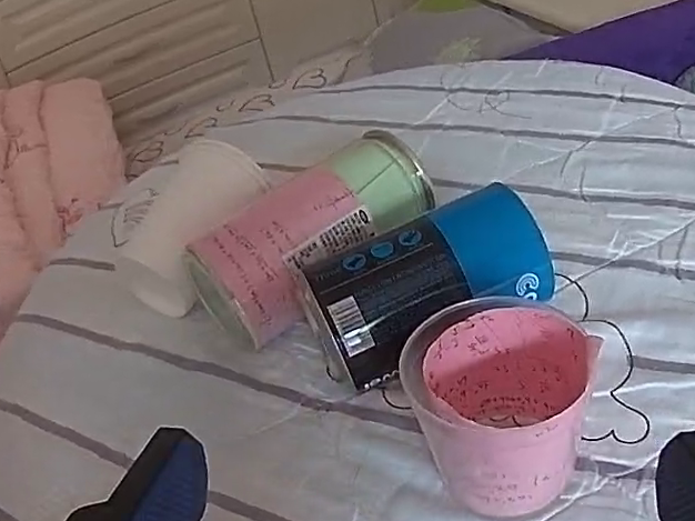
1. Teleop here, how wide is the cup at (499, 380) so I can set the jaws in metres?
The estimated width of the cup at (499, 380) is 0.065 m.
